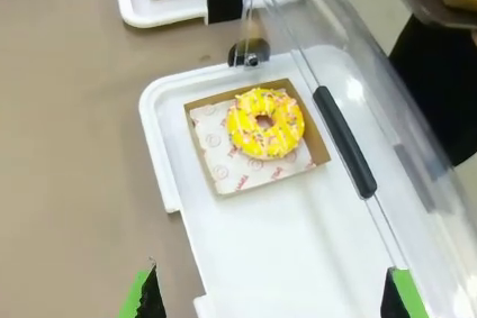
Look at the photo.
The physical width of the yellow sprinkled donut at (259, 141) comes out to 0.092 m.
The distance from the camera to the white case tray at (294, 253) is 0.450 m.
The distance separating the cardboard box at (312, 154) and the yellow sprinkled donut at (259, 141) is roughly 0.068 m.
